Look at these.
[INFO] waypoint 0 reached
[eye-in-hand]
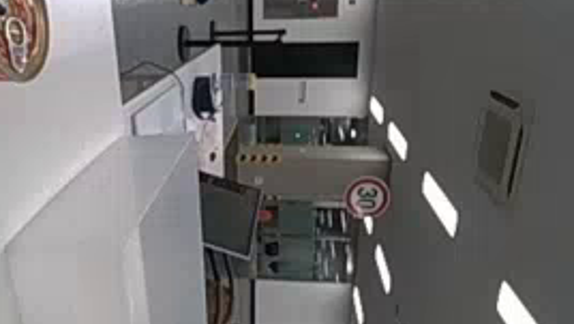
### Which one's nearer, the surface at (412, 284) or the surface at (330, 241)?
Pretty sure it's the surface at (412, 284).

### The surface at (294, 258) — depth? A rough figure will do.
The surface at (294, 258) sits about 866 centimeters away.

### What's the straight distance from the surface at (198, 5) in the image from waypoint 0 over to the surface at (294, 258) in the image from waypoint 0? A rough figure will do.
I'd say 513 centimeters.

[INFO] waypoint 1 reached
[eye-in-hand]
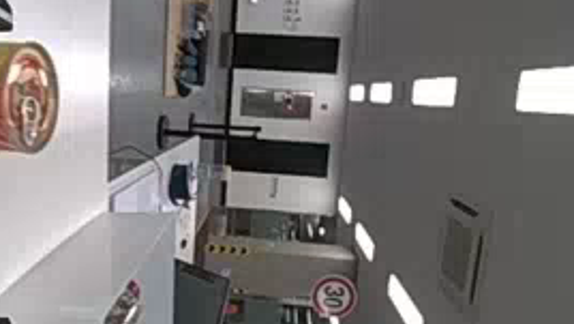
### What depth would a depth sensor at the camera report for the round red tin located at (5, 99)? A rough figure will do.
About 26 centimeters.

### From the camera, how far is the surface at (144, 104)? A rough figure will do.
Depth: 403 centimeters.

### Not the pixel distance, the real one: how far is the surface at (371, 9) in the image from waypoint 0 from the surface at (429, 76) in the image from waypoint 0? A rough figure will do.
Straight line: 288 centimeters.

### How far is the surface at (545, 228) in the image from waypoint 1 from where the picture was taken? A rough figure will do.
Somewhere near 308 centimeters.

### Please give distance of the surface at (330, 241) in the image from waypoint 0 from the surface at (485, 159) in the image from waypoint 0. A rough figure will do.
About 467 centimeters.

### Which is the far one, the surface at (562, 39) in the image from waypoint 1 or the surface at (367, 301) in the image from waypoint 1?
It would be the surface at (367, 301) in the image from waypoint 1.

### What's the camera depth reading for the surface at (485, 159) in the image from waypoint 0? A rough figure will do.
I'd estimate 427 centimeters.

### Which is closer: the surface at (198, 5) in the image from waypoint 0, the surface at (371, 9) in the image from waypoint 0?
The surface at (198, 5) in the image from waypoint 0 is nearer.

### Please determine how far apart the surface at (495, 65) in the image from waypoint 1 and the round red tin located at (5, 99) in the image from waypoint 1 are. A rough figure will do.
That's roughly 407 centimeters.

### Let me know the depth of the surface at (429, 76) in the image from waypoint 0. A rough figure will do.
That's 582 centimeters.

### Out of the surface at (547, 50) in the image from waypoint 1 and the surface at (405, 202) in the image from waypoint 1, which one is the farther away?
The surface at (405, 202) in the image from waypoint 1 lies farther out.

